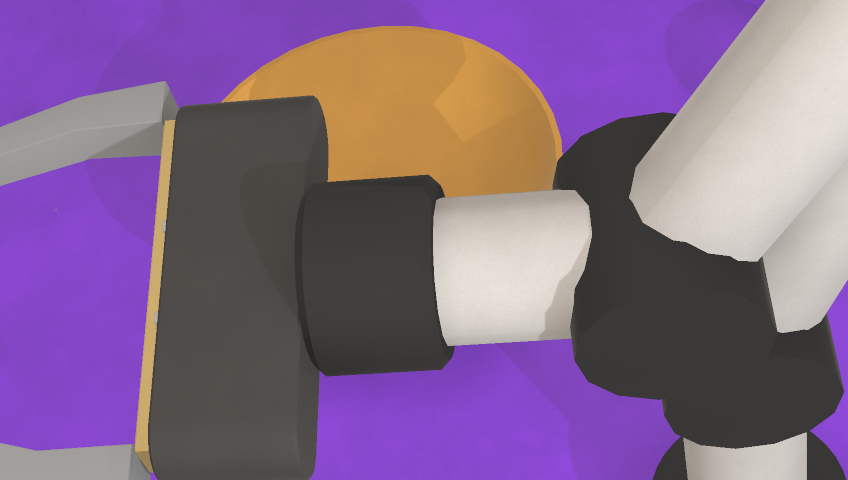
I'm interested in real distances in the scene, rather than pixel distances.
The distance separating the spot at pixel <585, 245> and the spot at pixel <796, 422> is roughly 14.0 cm.
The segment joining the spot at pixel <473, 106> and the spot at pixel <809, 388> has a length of 33.1 cm.
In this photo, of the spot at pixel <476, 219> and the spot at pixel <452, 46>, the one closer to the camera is the spot at pixel <476, 219>.
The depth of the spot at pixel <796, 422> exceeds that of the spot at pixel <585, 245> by 9.3 cm.
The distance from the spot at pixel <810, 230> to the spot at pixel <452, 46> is 37.2 cm.
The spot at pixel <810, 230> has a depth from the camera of 62.3 cm.
